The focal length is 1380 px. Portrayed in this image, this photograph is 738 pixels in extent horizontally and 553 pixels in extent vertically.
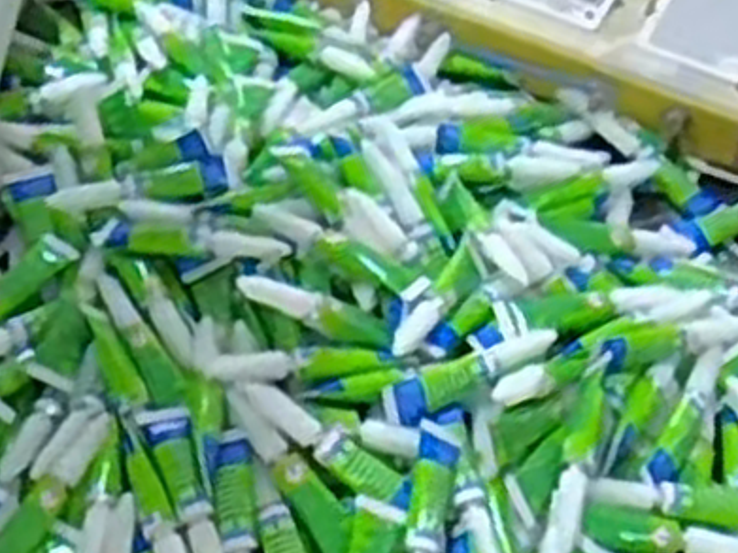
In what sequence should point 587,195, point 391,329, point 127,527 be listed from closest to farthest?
point 127,527 → point 391,329 → point 587,195

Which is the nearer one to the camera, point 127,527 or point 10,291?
point 127,527

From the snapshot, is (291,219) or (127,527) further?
(291,219)

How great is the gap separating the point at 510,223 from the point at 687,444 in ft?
0.395

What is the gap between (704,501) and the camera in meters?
0.539

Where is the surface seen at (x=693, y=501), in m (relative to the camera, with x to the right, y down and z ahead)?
(0.124, 0.086, 0.534)

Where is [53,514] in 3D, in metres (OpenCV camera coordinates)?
(-0.116, 0.087, 0.512)

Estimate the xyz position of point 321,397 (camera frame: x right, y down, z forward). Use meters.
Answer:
(-0.018, 0.046, 0.530)

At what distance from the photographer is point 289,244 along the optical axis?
57.7 cm

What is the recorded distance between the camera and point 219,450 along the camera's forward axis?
52.1 cm

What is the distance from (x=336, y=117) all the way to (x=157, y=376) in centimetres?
16.9

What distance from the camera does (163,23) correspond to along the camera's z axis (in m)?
0.700

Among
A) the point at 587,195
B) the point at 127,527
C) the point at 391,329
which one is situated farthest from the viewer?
the point at 587,195

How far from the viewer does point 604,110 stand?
2.245 feet

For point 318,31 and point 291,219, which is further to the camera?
point 318,31

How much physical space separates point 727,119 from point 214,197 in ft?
0.827

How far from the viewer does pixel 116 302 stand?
0.570m

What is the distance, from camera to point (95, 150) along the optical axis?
2.020 ft

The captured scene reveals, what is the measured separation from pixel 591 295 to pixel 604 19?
0.184 meters

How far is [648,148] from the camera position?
2.207 ft

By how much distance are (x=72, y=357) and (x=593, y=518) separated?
0.215 m

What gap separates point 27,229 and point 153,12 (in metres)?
0.157

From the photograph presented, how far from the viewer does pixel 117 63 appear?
2.214 feet
